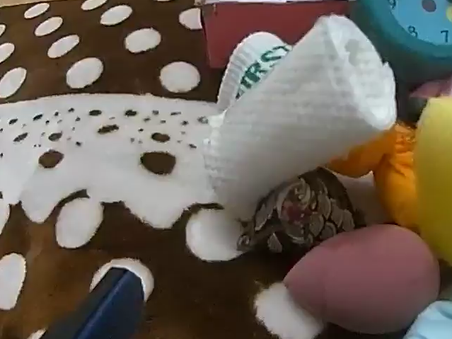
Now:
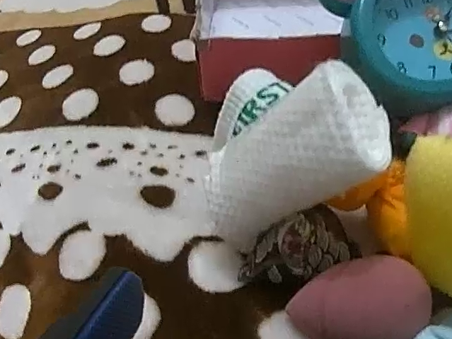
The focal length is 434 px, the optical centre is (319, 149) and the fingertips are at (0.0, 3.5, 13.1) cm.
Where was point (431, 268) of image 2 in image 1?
[440, 241]
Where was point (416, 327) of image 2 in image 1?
[422, 302]
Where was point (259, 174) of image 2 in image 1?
[258, 136]
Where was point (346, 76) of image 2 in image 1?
[350, 32]
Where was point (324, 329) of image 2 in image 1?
[323, 302]
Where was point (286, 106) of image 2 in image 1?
[287, 63]
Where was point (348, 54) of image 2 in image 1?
[356, 17]
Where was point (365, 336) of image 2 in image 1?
[367, 311]
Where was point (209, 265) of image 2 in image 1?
[207, 233]
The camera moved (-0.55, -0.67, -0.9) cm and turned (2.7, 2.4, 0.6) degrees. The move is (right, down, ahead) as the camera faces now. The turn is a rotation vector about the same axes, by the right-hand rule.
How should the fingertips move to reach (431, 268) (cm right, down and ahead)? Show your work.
In image 1: (440, 241)
Lens distortion: too large to triangulate
Estimated depth ≈ 14.6 cm
Right of the camera ≈ 4.0 cm
Down from the camera ≈ 4.2 cm
Offset = (right, down, depth) - fingertips = (4.0, 4.2, 14.6) - (0.0, 3.5, 13.1) = (4.0, 0.7, 1.5) cm
Between the fingers? maybe
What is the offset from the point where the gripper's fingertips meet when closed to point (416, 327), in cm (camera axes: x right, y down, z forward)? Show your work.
In image 1: (422, 302)
Lens distortion: too large to triangulate
Estimated depth ≈ 14.4 cm
Right of the camera ≈ 3.5 cm
Down from the camera ≈ 6.4 cm
Offset = (right, down, depth) - fingertips = (3.5, 6.4, 14.4) - (0.0, 3.5, 13.1) = (3.5, 2.9, 1.3) cm
Between the fingers? no
